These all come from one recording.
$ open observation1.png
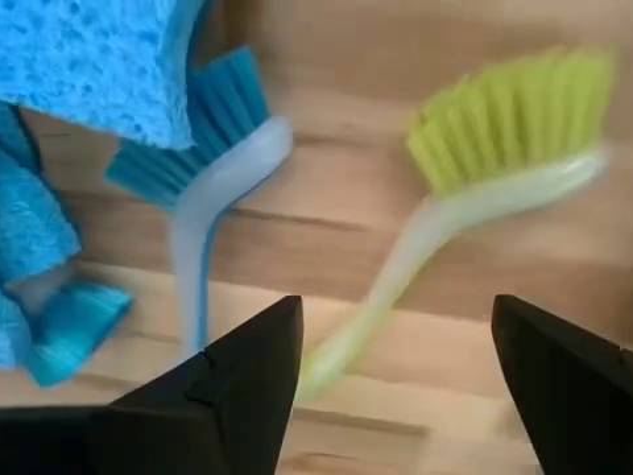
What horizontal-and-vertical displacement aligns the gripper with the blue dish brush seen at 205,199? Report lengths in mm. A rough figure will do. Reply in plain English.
70 millimetres left and 13 millimetres up to line up with the blue dish brush seen at 205,199.
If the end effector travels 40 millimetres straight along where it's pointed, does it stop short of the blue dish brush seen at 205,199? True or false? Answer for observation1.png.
true
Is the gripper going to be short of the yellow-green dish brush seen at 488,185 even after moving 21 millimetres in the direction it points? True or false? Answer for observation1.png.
true
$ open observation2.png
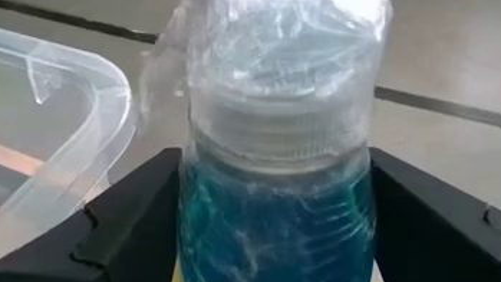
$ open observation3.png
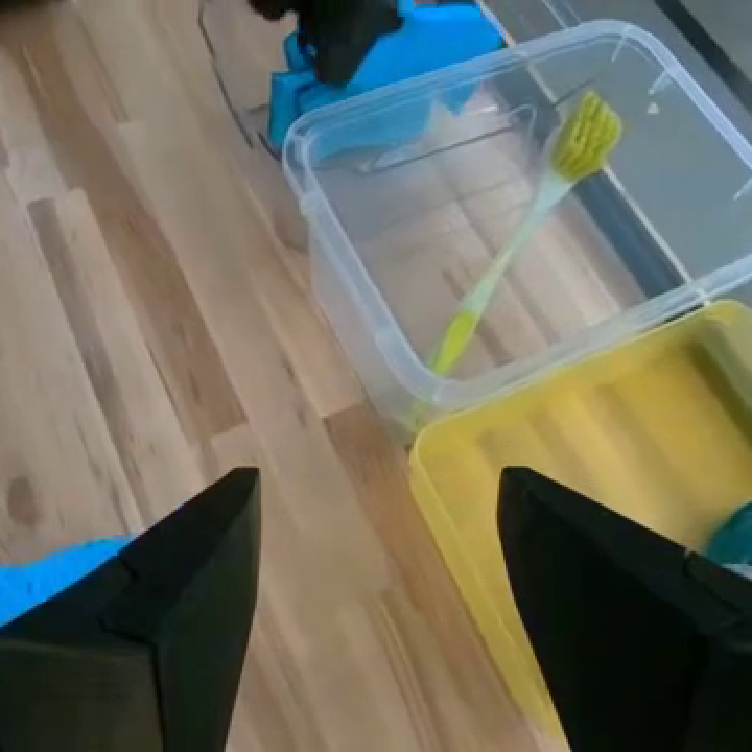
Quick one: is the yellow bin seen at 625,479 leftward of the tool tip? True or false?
false
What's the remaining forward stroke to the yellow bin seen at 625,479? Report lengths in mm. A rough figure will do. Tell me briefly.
About 312 millimetres, forward only.
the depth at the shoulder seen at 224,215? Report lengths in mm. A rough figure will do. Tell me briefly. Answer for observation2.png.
Close to 86 millimetres.
